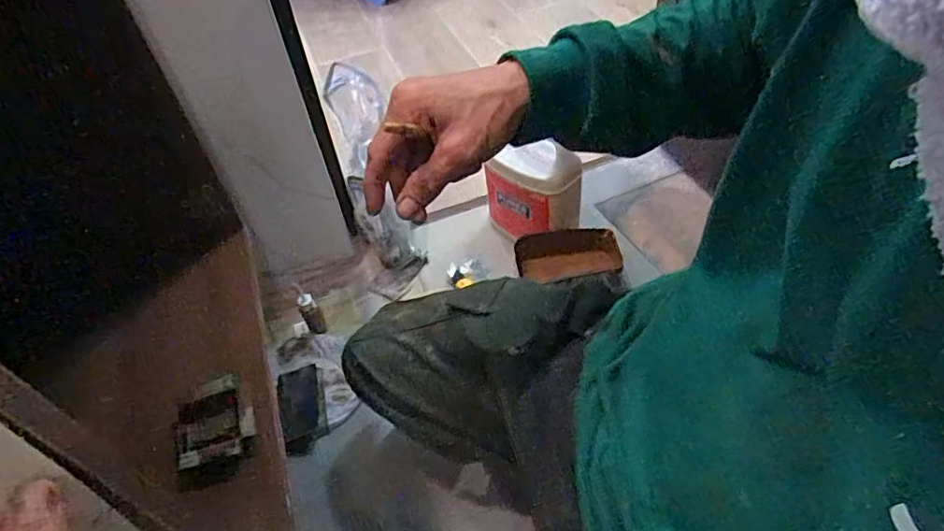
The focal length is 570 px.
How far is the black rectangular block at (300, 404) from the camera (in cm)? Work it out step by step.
Edges: (296, 369), (308, 453)
Actual size: about 13.2 cm
Size in pixels = sqrt((308 - 296)^2 + (453 - 369)^2) = 85 px
Depth = focal length * actual size / size in pixels = 570 * 13.2 / 85 = 88.5 cm
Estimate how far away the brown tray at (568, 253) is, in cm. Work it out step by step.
Edges: (514, 257), (622, 257)
Actual size: about 19.2 cm
Size in pixels = 622 - 514 = 108 px
Depth = focal length * actual size / size in pixels = 570 * 19.2 / 108 = 101.3 cm
